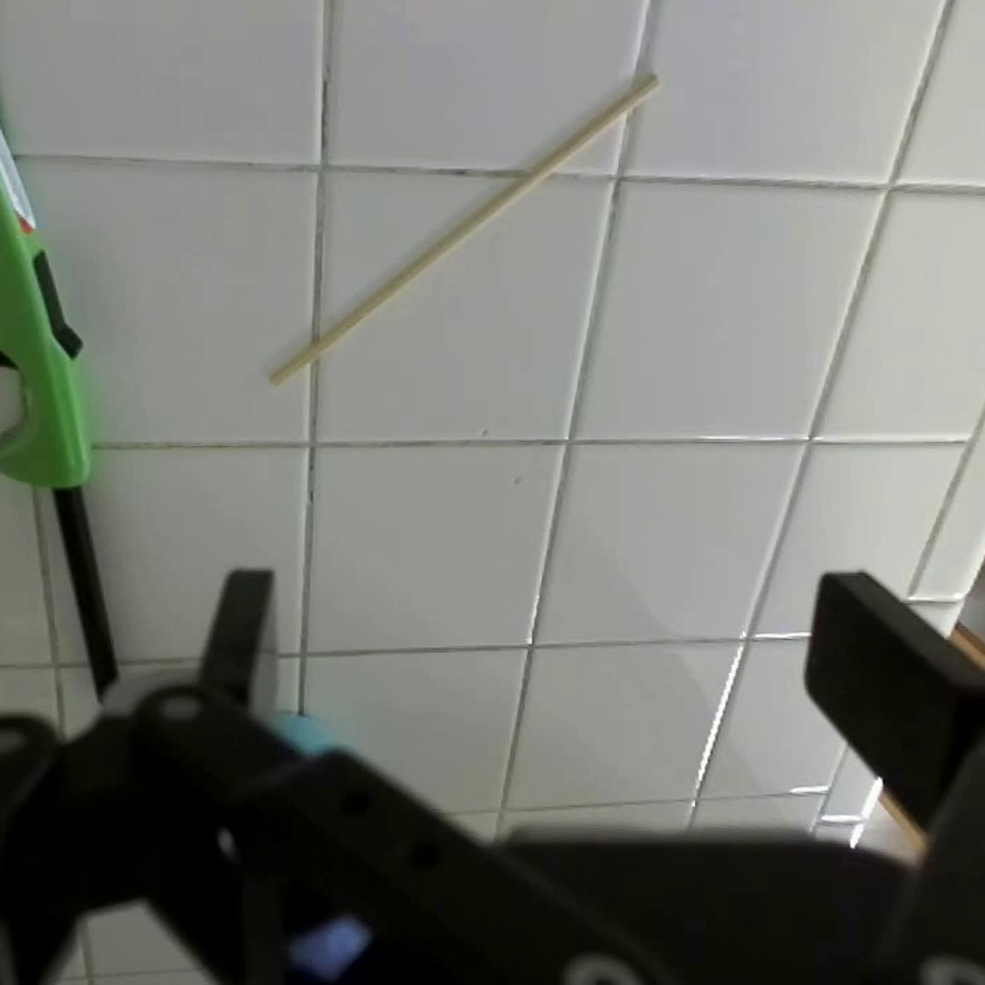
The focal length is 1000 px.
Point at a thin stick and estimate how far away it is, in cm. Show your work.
Pixel: (645, 86)
Edges: (270, 382), (655, 80)
Apparent span = sqrt((655 - 270)^2 + (382 - 80)^2) = 489 px
True span: about 18.2 cm
Depth = focal length * true span / apparent span = 1000 * 18.2 / 489 = 37.2 cm
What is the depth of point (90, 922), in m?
0.56
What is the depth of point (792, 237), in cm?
40.1
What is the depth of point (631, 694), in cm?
51.5
